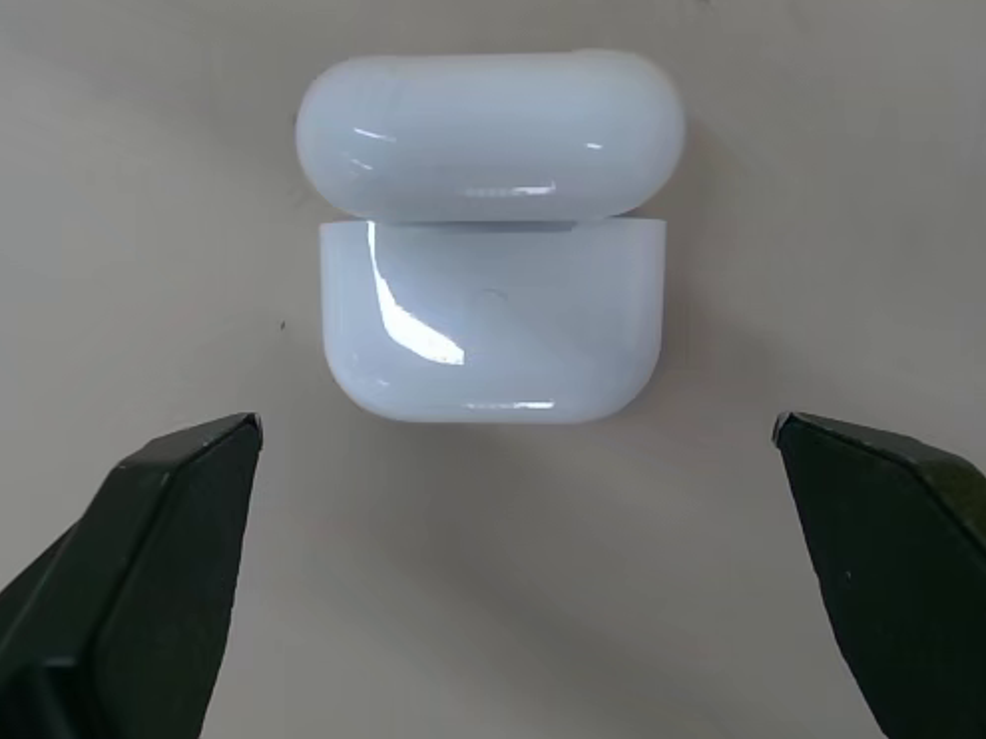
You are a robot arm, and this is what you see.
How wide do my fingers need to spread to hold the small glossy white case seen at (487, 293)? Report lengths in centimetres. 4.9 cm
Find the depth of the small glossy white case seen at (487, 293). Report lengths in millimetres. 109 mm
